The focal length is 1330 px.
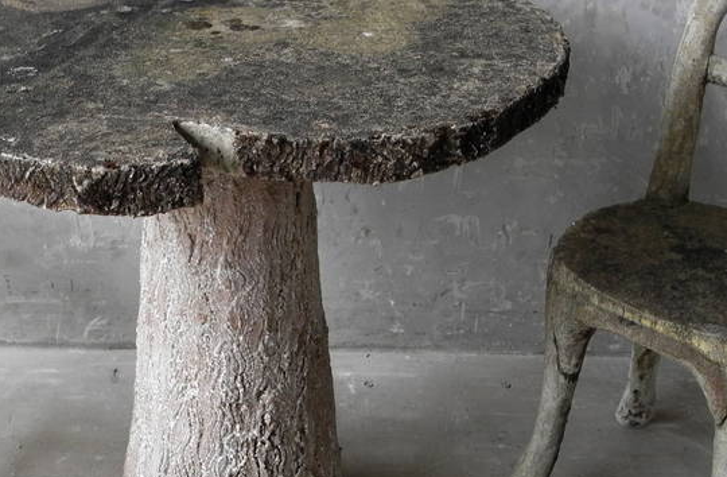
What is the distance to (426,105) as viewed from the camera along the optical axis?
1.80 metres

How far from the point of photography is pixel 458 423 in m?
2.84

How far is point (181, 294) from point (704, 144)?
1.30 metres

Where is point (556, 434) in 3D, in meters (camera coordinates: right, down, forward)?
(0.35, 0.36, 2.45)

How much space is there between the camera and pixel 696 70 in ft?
8.04

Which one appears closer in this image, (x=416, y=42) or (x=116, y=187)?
(x=116, y=187)

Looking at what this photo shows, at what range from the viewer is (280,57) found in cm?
196

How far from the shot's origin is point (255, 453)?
225 cm

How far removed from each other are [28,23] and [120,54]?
0.74ft

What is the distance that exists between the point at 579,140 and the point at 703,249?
62cm

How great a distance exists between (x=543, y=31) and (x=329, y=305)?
3.67ft

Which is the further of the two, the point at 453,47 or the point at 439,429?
the point at 439,429

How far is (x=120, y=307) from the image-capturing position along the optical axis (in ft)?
9.95

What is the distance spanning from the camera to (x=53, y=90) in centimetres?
184

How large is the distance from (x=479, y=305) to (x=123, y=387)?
0.83 m

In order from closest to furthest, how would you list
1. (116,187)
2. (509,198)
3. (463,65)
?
(116,187) → (463,65) → (509,198)

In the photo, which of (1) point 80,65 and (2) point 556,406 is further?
(2) point 556,406

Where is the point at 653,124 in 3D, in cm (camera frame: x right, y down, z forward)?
(61, -24, 290)

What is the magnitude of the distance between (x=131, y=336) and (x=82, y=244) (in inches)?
9.8

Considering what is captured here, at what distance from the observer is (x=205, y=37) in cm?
204

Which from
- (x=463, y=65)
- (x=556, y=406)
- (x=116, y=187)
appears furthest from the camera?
(x=556, y=406)

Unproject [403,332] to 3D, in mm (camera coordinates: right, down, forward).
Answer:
(89, 215, 3088)

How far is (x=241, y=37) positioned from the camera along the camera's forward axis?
2037 millimetres
